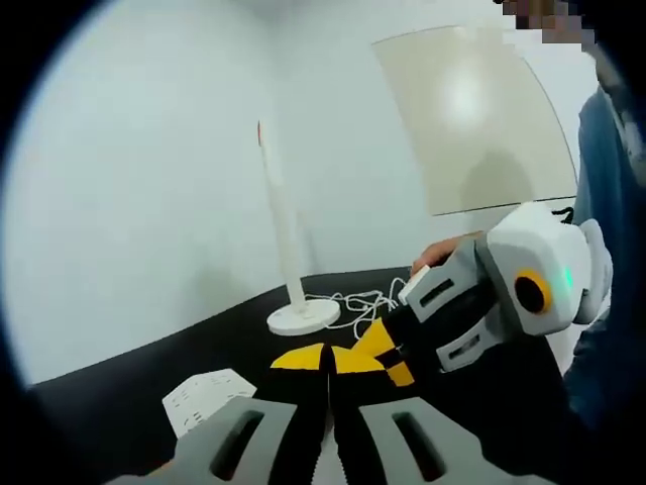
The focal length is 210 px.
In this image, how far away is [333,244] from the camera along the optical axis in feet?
2.64

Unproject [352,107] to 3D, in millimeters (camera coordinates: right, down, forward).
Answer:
(94, -506, 648)

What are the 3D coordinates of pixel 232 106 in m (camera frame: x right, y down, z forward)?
(-0.357, -0.537, 0.625)

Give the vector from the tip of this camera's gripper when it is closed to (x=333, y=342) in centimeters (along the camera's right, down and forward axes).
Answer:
(1.3, 9.1, 17.8)

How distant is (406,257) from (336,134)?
0.50m

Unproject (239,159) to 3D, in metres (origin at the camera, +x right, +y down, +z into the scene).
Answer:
(-0.304, -0.311, 0.659)

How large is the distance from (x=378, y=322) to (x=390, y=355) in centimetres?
2.7

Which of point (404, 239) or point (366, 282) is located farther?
point (404, 239)

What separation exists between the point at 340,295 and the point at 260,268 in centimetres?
32.2

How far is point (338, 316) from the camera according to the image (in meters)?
0.39

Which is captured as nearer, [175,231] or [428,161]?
[175,231]

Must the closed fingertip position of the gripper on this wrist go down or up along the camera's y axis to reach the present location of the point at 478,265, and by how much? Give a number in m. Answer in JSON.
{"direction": "up", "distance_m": 0.039}

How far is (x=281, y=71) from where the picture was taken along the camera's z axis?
75.5 centimetres

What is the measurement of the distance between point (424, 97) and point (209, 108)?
729mm

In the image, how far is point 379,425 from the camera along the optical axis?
46 mm

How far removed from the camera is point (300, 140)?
2.577ft

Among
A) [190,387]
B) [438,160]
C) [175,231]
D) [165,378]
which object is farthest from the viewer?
[438,160]

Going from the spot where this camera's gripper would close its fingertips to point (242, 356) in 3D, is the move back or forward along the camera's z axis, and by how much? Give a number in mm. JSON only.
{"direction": "forward", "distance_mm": 168}

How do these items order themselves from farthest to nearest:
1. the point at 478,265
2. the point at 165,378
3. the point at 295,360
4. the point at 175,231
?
the point at 175,231 → the point at 165,378 → the point at 478,265 → the point at 295,360

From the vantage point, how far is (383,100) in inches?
23.24

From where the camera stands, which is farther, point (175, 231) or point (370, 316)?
point (175, 231)

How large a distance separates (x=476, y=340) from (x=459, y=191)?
1.884ft

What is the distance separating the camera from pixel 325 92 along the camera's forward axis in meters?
0.68

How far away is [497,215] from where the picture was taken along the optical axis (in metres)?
0.49

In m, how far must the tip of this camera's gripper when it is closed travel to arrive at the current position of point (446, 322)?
0.09

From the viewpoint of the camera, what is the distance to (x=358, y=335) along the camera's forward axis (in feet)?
1.01

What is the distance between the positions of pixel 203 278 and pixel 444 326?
580mm
